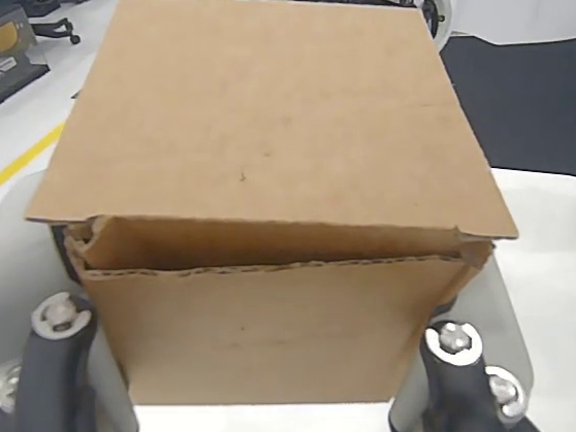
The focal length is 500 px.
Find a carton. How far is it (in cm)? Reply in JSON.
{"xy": [257, 144], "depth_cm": 9.5}
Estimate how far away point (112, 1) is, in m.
4.338
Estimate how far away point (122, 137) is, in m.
0.095
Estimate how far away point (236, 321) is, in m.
0.104
